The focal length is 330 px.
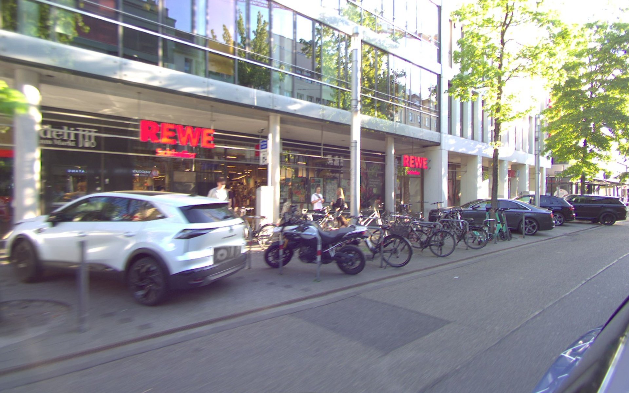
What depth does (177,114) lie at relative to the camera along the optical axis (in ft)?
35.6

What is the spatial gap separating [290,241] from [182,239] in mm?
2486

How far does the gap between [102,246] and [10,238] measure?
6.79 feet

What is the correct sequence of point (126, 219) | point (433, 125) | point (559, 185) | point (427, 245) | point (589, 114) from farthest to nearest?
point (559, 185) > point (589, 114) > point (433, 125) > point (427, 245) > point (126, 219)

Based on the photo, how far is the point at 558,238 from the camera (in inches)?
483

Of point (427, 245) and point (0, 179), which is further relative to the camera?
point (427, 245)

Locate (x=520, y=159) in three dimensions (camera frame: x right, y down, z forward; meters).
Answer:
(15.09, -2.30, 23.36)

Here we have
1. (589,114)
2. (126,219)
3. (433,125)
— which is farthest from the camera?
(589,114)

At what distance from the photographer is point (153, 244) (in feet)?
15.3

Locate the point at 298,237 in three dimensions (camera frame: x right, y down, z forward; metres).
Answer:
(-0.23, 0.86, 6.55)

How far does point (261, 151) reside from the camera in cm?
1012

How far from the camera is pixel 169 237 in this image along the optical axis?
465 centimetres

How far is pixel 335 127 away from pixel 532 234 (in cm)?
918

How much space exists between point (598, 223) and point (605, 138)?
17.0 ft

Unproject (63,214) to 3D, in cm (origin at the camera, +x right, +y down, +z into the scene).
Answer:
(-405, 34, 533)

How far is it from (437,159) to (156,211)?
1533 cm

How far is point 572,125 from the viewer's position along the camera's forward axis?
2309 centimetres

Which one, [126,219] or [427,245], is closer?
[126,219]

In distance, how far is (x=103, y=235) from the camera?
16.3 ft

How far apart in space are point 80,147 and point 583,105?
2821 cm

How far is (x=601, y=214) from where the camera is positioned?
19315 mm

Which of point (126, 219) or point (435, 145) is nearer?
point (126, 219)

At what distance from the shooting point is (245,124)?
12.4 m
